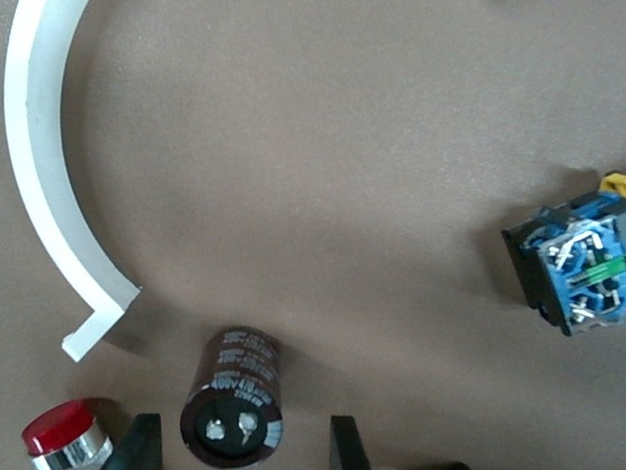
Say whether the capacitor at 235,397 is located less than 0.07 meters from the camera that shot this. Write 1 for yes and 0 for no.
0

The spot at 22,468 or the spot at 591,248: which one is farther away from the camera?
The spot at 22,468.

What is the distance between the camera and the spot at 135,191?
0.174 meters.

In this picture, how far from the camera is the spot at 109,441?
0.179 meters.

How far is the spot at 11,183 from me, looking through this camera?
0.170 meters.

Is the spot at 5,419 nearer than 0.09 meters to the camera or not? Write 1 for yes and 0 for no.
0

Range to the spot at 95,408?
0.187 meters.

